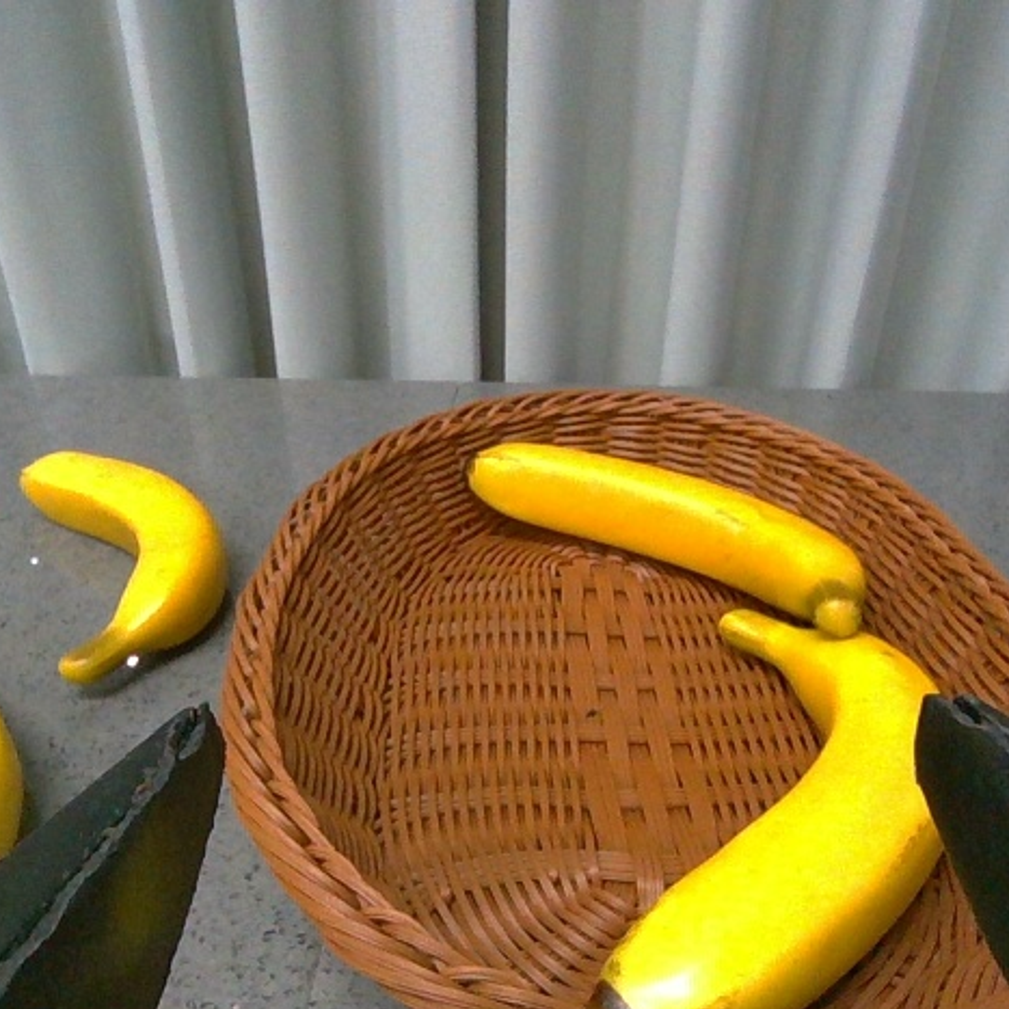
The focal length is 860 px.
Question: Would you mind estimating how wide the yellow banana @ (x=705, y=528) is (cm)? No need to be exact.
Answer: Something like 4 cm.

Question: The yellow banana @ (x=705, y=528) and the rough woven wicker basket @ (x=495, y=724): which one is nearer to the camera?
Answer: Pretty sure it's the rough woven wicker basket.

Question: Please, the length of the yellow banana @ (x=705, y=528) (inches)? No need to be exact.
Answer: Probably 7 in.

